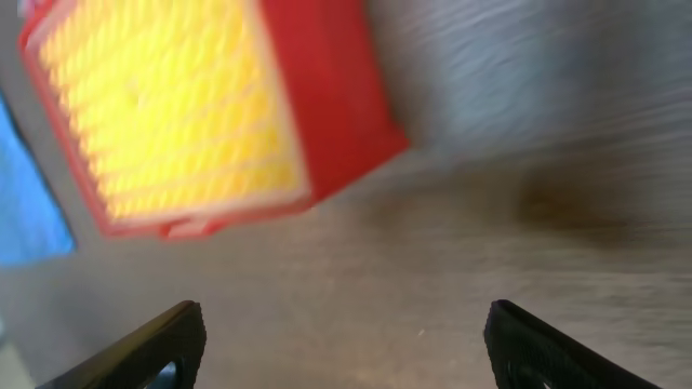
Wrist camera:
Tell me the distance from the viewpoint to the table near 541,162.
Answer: 4 inches
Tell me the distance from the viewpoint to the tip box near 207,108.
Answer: 4 inches
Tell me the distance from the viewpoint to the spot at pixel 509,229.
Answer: 5 inches
